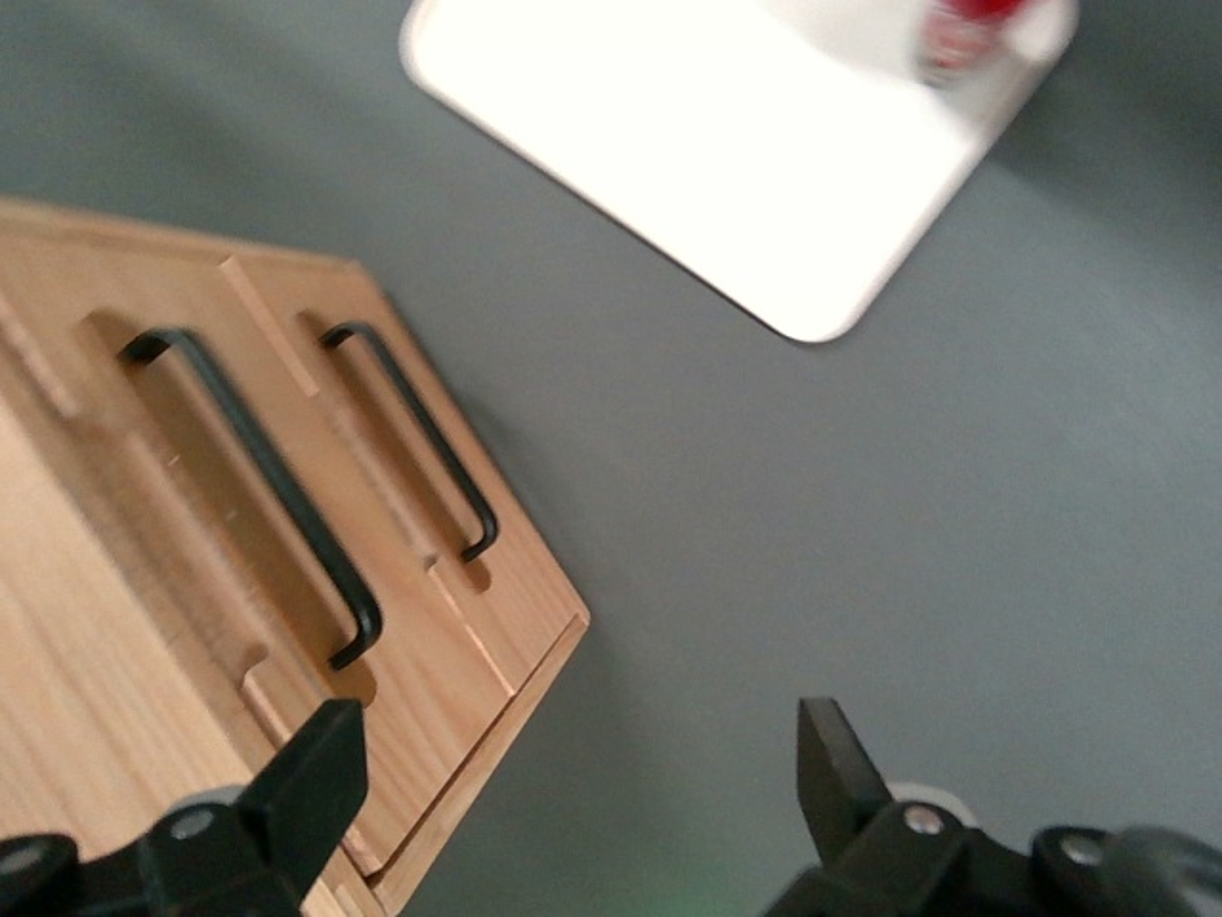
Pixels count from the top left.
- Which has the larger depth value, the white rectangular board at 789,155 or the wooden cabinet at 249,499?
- the white rectangular board
